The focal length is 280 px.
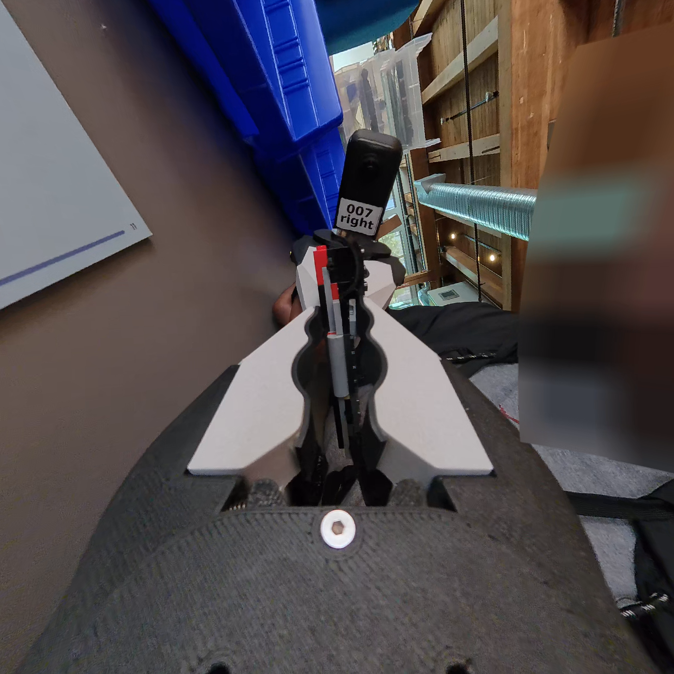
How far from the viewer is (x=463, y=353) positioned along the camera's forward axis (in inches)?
15.40

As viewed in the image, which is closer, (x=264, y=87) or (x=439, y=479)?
(x=439, y=479)

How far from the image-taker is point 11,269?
73mm

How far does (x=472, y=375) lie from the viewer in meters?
0.36

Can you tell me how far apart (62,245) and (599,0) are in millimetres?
4548

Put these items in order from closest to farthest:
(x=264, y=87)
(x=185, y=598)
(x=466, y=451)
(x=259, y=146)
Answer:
(x=185, y=598) → (x=466, y=451) → (x=264, y=87) → (x=259, y=146)

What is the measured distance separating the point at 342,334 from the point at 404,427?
0.07 meters

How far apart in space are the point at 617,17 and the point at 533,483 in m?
3.25

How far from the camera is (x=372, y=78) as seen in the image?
1.38 m

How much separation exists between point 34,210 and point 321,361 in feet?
0.73

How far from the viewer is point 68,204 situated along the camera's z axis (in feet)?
0.30

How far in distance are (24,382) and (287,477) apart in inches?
2.74

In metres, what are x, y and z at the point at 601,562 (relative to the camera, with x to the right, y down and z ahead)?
(0.196, 0.167, 0.207)

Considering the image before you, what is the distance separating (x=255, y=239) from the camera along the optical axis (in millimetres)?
259

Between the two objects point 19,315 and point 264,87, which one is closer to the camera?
point 19,315

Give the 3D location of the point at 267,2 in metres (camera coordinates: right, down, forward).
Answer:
(-0.069, -0.338, 0.290)

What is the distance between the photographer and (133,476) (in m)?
0.06

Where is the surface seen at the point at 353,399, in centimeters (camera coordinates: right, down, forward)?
(0.9, 3.2, 14.0)

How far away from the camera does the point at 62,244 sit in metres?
0.09

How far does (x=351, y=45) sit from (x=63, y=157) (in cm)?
61.9

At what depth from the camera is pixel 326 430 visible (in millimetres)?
326

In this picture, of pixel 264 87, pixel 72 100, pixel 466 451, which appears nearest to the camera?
pixel 466 451

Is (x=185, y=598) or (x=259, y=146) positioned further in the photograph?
(x=259, y=146)
